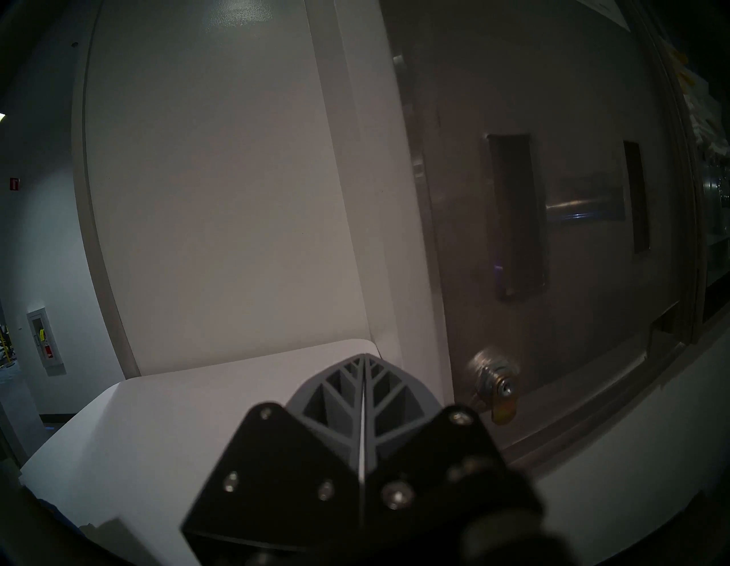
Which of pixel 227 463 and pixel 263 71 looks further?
pixel 263 71

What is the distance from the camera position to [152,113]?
38.4cm

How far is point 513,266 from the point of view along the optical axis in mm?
142

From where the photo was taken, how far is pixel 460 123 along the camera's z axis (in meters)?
0.123

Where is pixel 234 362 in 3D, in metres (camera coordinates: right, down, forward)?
(-0.221, 0.134, 0.457)

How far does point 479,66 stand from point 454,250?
9.4 centimetres

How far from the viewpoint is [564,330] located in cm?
15.9

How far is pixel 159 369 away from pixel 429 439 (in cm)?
56.1

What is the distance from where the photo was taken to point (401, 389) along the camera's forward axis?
0.094 m

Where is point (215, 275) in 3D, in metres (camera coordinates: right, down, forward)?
(-0.247, -0.014, 0.444)

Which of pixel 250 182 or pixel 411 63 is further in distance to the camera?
pixel 250 182

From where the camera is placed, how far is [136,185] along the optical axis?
15.72 inches

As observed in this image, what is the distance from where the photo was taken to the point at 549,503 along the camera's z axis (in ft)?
0.904

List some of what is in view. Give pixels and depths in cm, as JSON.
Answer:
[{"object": "dispenser door", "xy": [573, 198], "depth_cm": 14.6}]

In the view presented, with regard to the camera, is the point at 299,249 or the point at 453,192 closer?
the point at 453,192

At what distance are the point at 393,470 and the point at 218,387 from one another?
0.402 meters

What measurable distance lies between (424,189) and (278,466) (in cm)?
11.5

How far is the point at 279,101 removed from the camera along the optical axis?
41.4 cm
